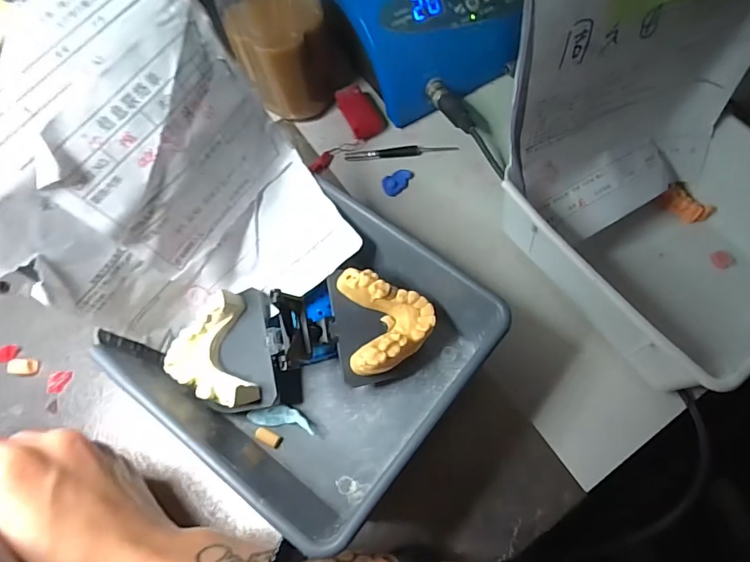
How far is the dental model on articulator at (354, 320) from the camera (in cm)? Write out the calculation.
Edge pixels: (163, 366), (435, 309)
Actual span across the view: about 17.1 cm
Apparent span = sqrt((435 - 163)^2 + (366 - 309)^2) = 278 px
Focal length: about 450 px
Depth = focal length * actual span / apparent span = 450 * 17.1 / 278 = 27.7 cm
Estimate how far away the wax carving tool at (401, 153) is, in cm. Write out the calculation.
Edge pixels: (344, 156), (458, 147)
Actual span across the view: about 9.2 cm
Apparent span = sqrt((458 - 344)^2 + (156 - 147)^2) = 114 px
Depth = focal length * actual span / apparent span = 450 * 9.2 / 114 = 36.3 cm
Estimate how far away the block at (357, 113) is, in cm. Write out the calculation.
Edge pixels: (347, 86), (374, 136)
Actual span across the view: about 4.7 cm
Apparent span = sqrt((374 - 347)^2 + (136 - 86)^2) = 57 px
Depth = focal length * actual span / apparent span = 450 * 4.7 / 57 = 37.1 cm
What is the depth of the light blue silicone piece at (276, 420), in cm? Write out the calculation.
Edge pixels: (246, 414), (311, 425)
Actual span across the view: about 4.1 cm
Apparent span = sqrt((311 - 246)^2 + (425 - 414)^2) = 66 px
Depth = focal length * actual span / apparent span = 450 * 4.1 / 66 = 28.0 cm
